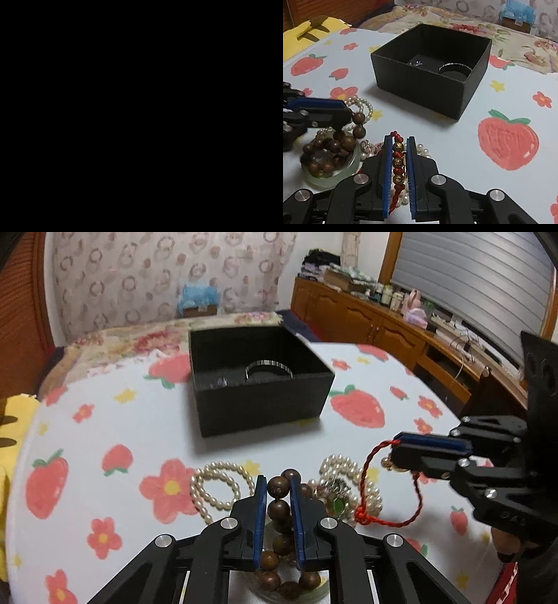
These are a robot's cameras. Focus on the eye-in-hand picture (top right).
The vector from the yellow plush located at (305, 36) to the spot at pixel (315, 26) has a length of six centimetres.
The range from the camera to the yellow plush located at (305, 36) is sixty centimetres.
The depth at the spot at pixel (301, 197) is six centimetres.
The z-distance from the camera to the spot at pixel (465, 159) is nineteen centimetres.
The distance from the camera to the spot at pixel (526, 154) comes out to nineteen centimetres.
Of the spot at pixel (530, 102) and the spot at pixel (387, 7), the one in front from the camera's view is the spot at pixel (530, 102).
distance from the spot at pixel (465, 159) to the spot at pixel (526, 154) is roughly seven centimetres
